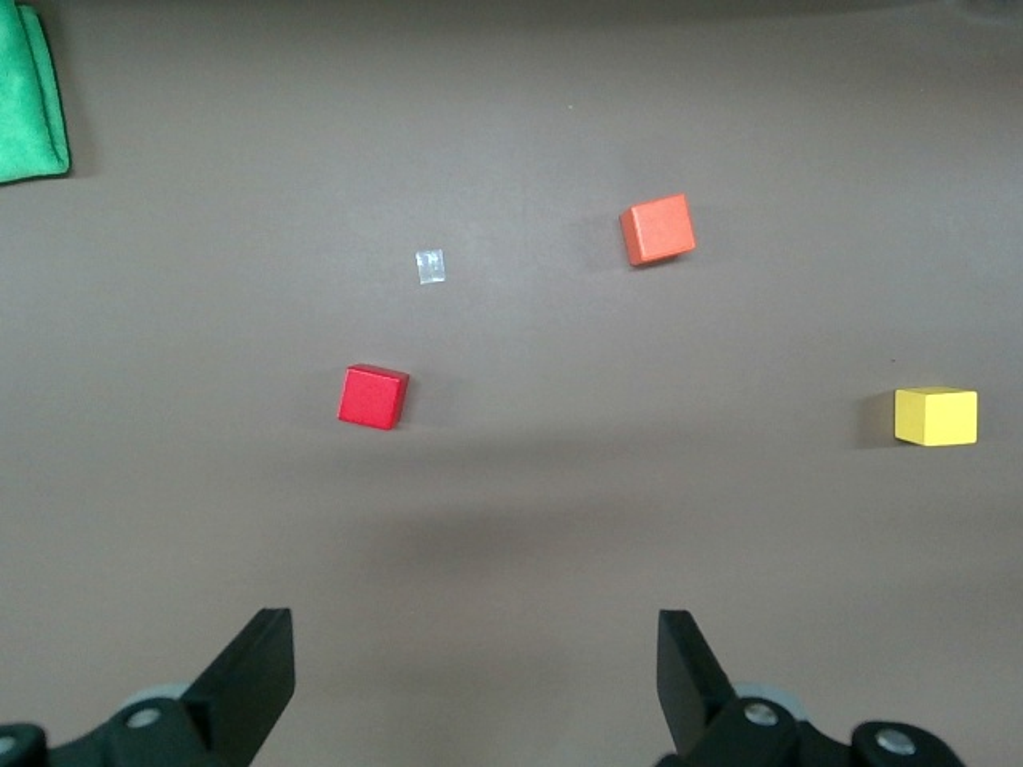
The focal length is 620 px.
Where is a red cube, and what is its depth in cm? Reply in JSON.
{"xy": [374, 395], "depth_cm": 54.7}
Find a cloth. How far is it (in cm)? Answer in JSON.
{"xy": [29, 98], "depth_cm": 54.2}
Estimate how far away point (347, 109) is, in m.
0.569
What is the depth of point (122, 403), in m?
0.590
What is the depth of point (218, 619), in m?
0.616
